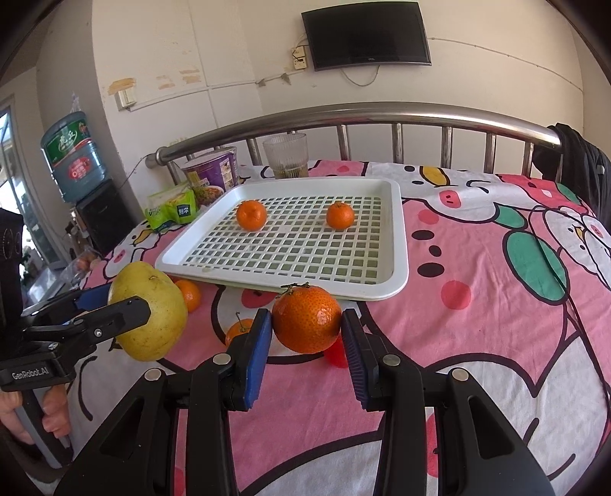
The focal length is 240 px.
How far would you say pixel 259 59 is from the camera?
1.25 metres

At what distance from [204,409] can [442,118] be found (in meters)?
0.64

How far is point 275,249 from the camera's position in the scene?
0.30m

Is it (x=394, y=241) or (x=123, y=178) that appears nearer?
(x=394, y=241)

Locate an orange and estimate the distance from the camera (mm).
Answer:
[306, 319], 110 mm

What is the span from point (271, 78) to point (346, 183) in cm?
155.2

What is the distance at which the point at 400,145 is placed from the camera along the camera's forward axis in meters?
0.52

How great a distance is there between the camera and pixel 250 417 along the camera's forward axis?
149 millimetres

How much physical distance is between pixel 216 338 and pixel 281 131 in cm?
57.2

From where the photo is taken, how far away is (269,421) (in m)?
0.15

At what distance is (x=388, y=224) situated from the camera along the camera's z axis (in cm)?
27.5

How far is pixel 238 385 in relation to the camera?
0.07m

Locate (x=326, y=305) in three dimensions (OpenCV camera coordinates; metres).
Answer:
(0.011, 0.025, 0.114)

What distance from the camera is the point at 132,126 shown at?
0.69 m

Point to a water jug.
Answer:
(72, 156)

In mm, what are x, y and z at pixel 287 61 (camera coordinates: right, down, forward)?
(-110, -1349, 1224)

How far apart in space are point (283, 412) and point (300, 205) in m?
0.30

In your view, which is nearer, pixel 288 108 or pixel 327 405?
pixel 327 405

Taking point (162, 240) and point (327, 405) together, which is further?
point (162, 240)
